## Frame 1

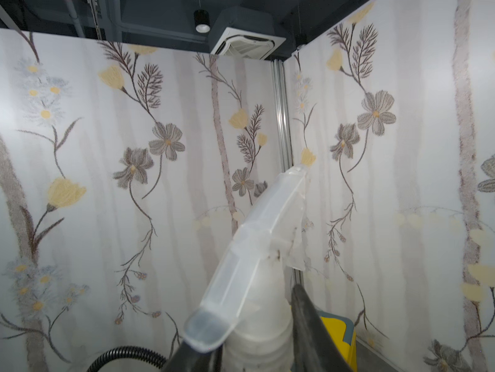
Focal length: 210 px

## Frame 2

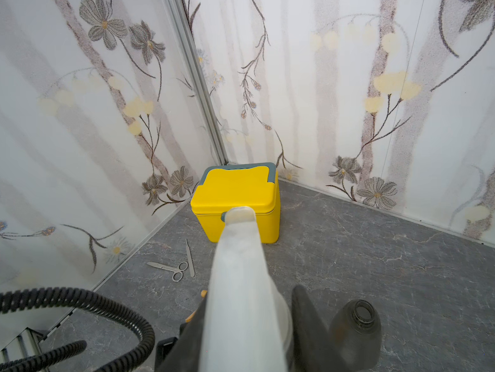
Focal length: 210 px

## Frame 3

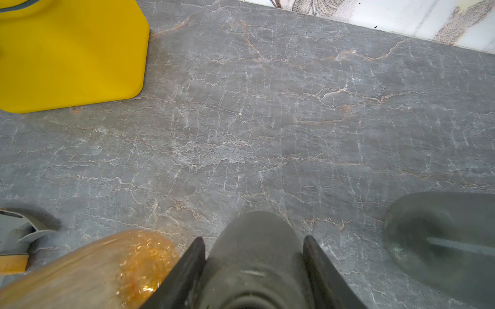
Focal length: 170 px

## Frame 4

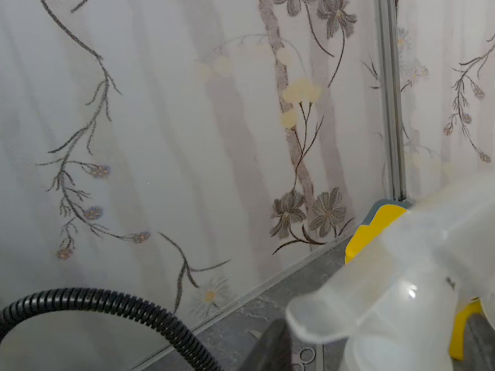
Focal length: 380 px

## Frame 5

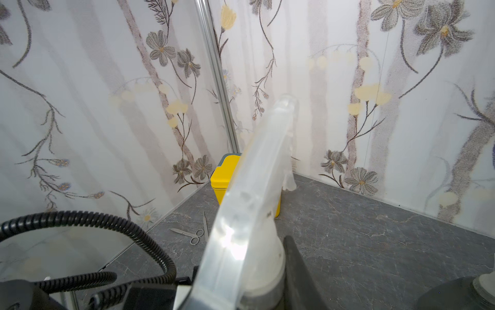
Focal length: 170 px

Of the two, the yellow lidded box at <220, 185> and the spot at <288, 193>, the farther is the spot at <288, 193>.
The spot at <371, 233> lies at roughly 48.0 centimeters from the camera.
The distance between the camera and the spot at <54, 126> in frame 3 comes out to 25.0 centimeters.
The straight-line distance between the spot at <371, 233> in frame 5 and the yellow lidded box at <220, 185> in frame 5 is 44.4 centimeters.
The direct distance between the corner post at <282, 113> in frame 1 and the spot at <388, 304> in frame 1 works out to 70.2 centimeters.
